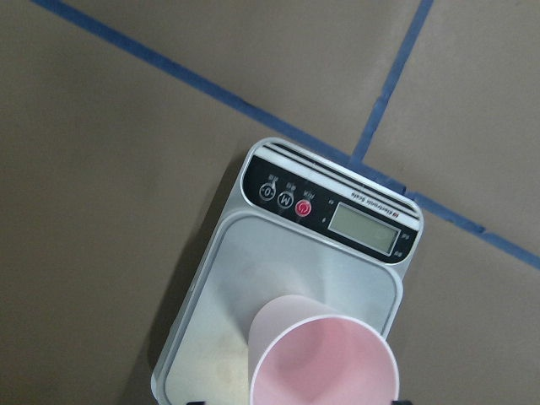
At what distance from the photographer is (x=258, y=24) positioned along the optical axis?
0.298 meters

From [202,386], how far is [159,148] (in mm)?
172

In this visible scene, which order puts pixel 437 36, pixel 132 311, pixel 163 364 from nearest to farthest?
1. pixel 163 364
2. pixel 132 311
3. pixel 437 36

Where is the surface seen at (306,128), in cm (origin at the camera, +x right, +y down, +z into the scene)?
(2.8, -6.0, 30.7)

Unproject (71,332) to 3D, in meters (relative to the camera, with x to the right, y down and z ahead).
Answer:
(-0.144, 0.092, 0.284)

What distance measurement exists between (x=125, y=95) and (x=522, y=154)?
0.328m

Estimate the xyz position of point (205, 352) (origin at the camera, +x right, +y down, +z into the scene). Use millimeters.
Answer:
(-45, 102, 273)

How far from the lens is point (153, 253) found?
29.2 cm

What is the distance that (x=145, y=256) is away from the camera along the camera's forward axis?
0.291 m

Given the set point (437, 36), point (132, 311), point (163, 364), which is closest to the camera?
point (163, 364)

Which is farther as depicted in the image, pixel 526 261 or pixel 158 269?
pixel 526 261

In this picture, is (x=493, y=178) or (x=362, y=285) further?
(x=493, y=178)

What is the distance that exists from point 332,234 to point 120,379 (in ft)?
0.625

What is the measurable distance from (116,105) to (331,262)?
7.56 inches

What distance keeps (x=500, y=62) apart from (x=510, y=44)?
1.8 cm

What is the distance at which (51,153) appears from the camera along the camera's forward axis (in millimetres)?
279

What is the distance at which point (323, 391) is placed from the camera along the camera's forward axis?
0.866 feet

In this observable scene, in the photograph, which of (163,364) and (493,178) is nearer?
(163,364)

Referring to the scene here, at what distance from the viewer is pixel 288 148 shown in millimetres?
285

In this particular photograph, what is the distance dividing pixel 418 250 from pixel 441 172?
67 millimetres

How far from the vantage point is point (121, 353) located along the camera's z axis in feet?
0.951

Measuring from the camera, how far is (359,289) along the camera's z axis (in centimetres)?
28.5

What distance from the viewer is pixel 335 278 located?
283 millimetres
